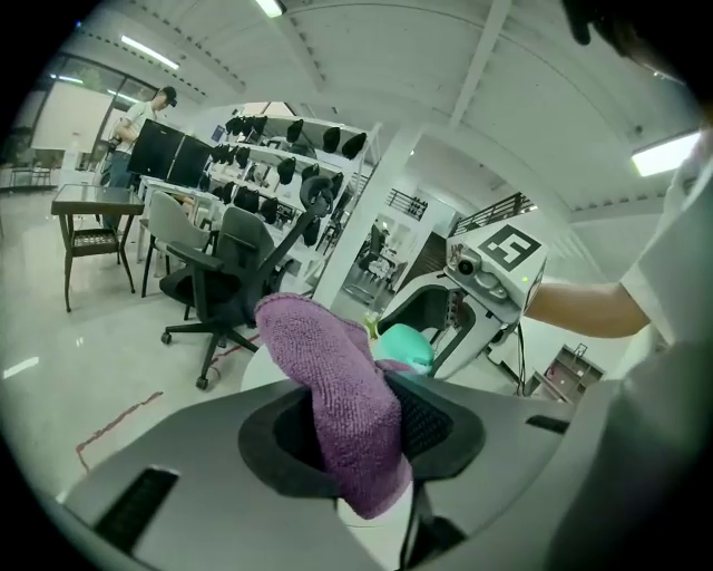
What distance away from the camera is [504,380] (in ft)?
6.309

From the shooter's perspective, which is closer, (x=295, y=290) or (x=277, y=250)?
(x=277, y=250)

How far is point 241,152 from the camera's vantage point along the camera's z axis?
133.7 centimetres

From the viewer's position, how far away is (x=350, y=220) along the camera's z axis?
1.792 m

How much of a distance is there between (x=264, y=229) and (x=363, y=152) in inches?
41.17

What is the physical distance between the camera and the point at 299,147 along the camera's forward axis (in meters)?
1.431

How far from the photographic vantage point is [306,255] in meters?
1.456

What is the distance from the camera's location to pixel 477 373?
1929 millimetres

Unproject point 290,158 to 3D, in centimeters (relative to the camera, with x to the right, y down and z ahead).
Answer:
(-64.2, -120.1, 127.9)

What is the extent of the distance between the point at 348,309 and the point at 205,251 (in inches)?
63.42

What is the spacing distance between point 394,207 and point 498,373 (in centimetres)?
681.7

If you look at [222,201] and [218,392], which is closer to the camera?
[218,392]

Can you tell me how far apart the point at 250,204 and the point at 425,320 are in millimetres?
1908

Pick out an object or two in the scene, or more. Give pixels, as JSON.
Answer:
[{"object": "purple cloth", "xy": [330, 368]}]

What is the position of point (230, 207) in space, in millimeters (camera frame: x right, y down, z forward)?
(-869, -538, 909)

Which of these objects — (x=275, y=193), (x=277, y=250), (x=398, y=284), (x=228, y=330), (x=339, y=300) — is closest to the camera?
(x=277, y=250)

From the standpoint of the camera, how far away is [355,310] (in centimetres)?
211.2

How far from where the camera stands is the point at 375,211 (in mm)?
1788
